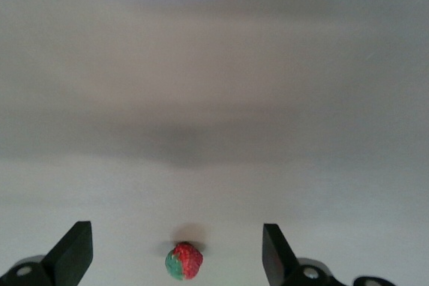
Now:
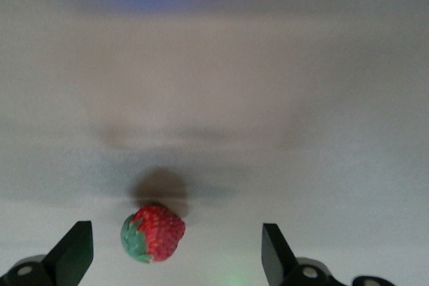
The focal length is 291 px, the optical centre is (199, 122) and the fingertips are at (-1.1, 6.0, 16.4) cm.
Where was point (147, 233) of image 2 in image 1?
[183, 261]
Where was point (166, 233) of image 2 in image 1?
[193, 262]
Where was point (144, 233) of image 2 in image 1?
[181, 261]
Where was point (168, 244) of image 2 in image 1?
[194, 268]
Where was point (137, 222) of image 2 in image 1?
[176, 254]
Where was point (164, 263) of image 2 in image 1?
[191, 279]
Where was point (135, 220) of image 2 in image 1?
[175, 253]
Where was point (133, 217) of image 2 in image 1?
[173, 252]
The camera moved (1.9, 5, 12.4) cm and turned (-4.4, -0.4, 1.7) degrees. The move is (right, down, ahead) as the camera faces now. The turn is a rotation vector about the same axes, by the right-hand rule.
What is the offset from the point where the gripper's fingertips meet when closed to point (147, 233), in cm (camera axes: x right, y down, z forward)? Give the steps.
Same point in image 1: (183, 261)
Lens distortion: small
Without the rotation = (183, 261) rotated by (4.4, 0.4, -1.7) degrees = (189, 235)
Shift in x = 189 − 147 = 42 px
Pixels from centre = 189 − 199 = -10 px
Depth = (focal length × move right − pixels from centre × move ahead) ÷ shift = (291 × 1.9 − (-10) × 12.4) ÷ 42 = (552.9 − (-124)) ÷ 42 = 676.9 ÷ 42 = 16.1 cm
Right of the camera = (x − centre x) × depth ÷ focal length = (147 − 199) × 16.1 ÷ 291 = -2.9 cm
Down from the camera = (y − centre y) × depth ÷ focal length = (233 − 122) × 16.1 ÷ 291 = 6.1 cm
Offset = (right, down, depth) − fingertips = (-2.9, 6.1, 16.1) − (-1.1, 6.0, 16.4) = (-1.8, 0.1, -0.3) cm
Would closing now pinch that exact spot? yes
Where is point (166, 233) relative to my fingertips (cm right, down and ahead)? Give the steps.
Same point in image 1: (193, 262)
Lens distortion: small
Without the rotation = (193, 262) rotated by (4.4, 0.4, -1.7) degrees = (199, 235)
Shift in x = 199 − 166 = 33 px
Pixels from centre = 199 − 199 = 0 px
Depth = (focal length × move right − pixels from centre × move ahead) ÷ shift = (291 × 1.9 − 0 × 12.4) ÷ 33 = (552.9 − 0) ÷ 33 = 552.9 ÷ 33 = 16.8 cm
Right of the camera = (x − centre x) × depth ÷ focal length = (166 − 199) × 16.8 ÷ 291 = -1.9 cm
Down from the camera = (y − centre y) × depth ÷ focal length = (233 − 122) × 16.8 ÷ 291 = 6.4 cm
Offset = (right, down, depth) − fingertips = (-1.9, 6.4, 16.8) − (-1.1, 6.0, 16.4) = (-0.8, 0.4, 0.4) cm
Would closing now pinch that exact spot? yes
